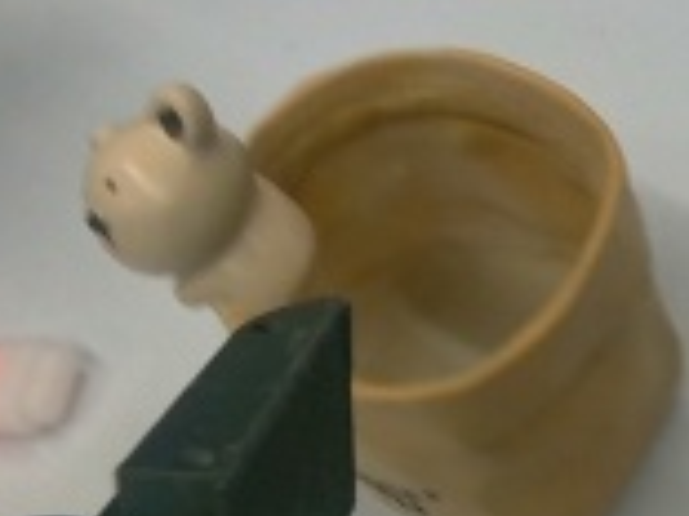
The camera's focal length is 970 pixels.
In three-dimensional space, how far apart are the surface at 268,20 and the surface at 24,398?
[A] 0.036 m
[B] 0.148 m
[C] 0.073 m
B
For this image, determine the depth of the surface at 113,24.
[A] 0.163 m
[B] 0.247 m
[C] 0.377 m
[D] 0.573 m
C
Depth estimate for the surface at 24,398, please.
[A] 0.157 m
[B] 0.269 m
B
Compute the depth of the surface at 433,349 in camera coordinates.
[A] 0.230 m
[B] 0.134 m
A
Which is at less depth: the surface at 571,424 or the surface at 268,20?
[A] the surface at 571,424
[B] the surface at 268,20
A
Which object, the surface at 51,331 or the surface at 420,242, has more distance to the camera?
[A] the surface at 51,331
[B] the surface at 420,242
A
